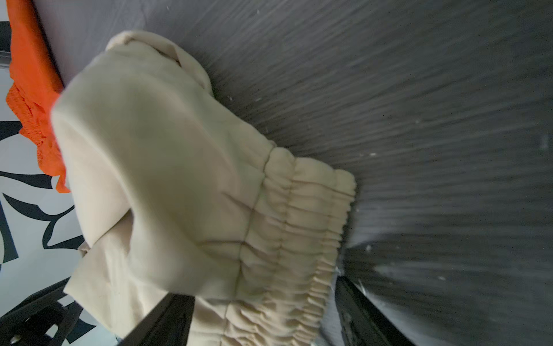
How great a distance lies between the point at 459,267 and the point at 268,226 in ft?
0.245

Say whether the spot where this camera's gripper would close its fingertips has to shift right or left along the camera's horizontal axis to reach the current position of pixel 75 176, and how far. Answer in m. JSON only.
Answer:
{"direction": "left", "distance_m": 0.108}

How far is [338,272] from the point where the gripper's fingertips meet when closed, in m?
0.041

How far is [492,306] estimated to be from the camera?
0.070 metres

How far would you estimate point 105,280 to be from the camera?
14.3 centimetres

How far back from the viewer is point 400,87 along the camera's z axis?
71 millimetres

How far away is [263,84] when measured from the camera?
105mm

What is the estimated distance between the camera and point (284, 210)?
0.299 feet

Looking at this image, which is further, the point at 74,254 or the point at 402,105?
the point at 74,254

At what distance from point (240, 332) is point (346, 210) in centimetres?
7.6

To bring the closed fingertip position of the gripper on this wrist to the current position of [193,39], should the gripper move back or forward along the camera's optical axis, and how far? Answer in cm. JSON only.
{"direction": "forward", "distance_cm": 3.2}

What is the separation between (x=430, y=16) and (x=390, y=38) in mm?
11

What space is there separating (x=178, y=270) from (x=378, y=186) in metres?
0.090

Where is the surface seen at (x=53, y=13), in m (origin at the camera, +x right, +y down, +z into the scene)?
(-0.318, -0.229, 0.292)

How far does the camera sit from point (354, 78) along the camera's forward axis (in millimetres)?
79

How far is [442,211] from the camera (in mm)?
72

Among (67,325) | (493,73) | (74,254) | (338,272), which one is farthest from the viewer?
(74,254)

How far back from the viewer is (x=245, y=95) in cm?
11.3

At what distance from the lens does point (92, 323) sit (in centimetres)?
58.3

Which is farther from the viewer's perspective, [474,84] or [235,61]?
[235,61]

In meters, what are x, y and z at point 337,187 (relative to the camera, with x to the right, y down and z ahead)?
(0.033, 0.005, 0.089)

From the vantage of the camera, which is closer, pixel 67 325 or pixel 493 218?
pixel 493 218

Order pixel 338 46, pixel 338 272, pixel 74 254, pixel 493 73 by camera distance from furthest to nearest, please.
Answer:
pixel 74 254
pixel 338 272
pixel 338 46
pixel 493 73

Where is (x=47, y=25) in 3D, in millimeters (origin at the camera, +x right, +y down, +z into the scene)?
(-366, -238, 326)

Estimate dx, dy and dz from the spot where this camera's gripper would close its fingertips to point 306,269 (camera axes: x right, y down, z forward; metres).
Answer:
(0.021, -0.009, -0.003)

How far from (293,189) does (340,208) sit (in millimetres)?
23

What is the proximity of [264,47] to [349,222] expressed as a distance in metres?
0.093
